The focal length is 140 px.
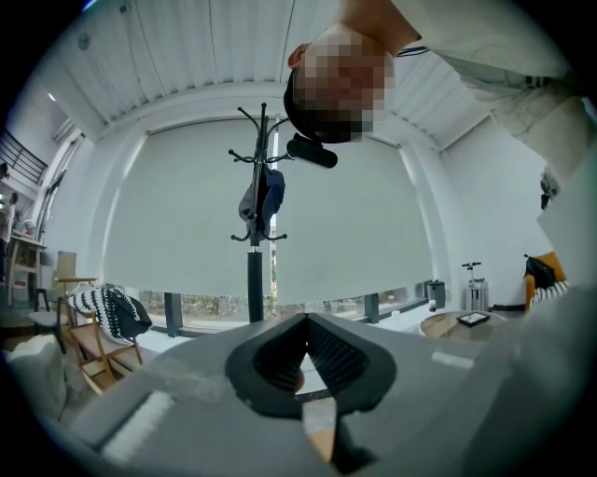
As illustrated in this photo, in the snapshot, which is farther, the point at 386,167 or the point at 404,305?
the point at 386,167

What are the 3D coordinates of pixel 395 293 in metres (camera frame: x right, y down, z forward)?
(1.052, 0.583, 1.331)

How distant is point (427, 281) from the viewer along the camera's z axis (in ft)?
4.142

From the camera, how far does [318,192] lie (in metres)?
1.154

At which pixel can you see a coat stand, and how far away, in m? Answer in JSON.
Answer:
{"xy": [255, 279], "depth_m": 0.444}

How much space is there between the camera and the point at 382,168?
4.582 ft

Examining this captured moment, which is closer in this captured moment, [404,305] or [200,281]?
[200,281]

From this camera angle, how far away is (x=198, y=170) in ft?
3.296

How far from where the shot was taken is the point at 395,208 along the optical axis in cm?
129.1

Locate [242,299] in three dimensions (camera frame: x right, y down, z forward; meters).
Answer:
(-0.466, 0.473, 1.030)

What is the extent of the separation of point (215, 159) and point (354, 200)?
132.5 cm

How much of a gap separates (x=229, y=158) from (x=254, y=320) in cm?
130.1

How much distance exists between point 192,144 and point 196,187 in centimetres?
58.3

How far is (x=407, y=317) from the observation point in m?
1.022

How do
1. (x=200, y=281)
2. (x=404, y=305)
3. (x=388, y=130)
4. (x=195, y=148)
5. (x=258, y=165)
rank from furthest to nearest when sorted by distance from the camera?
(x=388, y=130), (x=404, y=305), (x=195, y=148), (x=200, y=281), (x=258, y=165)

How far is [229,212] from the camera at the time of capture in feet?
3.234

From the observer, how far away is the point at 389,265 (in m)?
1.132

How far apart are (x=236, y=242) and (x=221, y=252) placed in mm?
127
